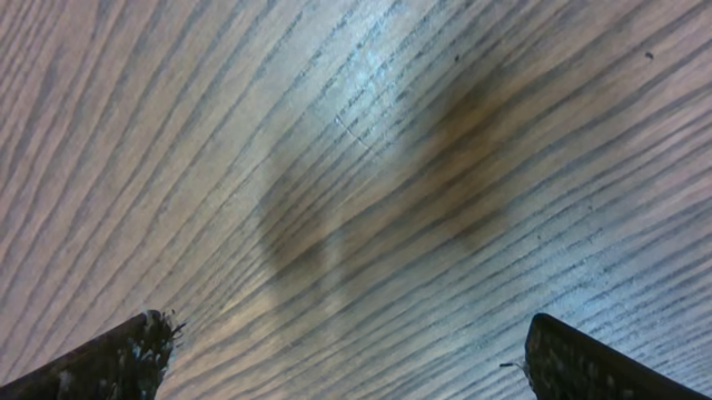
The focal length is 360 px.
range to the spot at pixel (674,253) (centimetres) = 11
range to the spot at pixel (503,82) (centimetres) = 11
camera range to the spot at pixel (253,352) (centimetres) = 16
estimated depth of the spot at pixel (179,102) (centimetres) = 13
